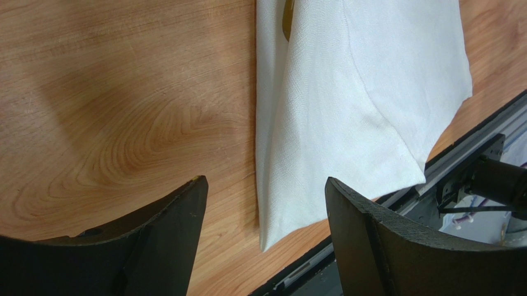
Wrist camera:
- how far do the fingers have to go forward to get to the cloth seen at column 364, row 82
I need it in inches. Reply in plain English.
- The along-axis distance from the fingertips to the cloth seen at column 364, row 82 works out to 5 in.
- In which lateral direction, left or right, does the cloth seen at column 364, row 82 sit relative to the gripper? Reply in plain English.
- With respect to the fingers, the cloth seen at column 364, row 82 is located on the right.
